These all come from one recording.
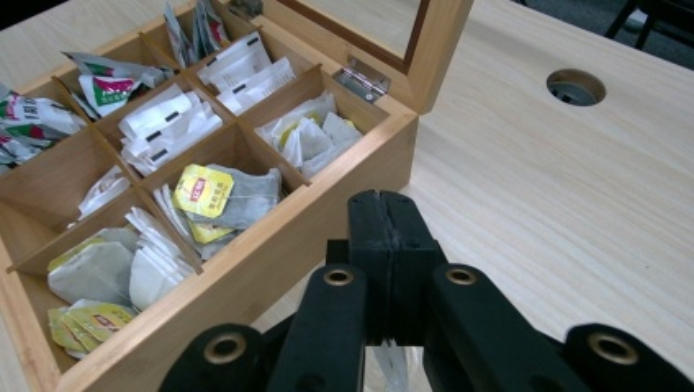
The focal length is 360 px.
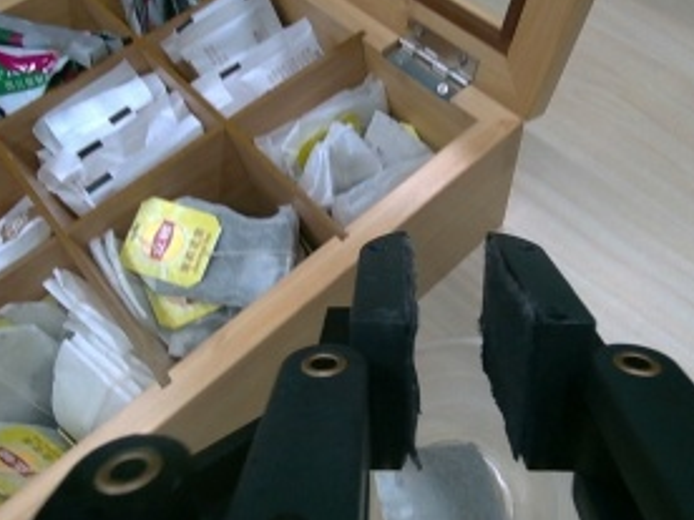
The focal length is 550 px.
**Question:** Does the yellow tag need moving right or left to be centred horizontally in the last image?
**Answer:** right

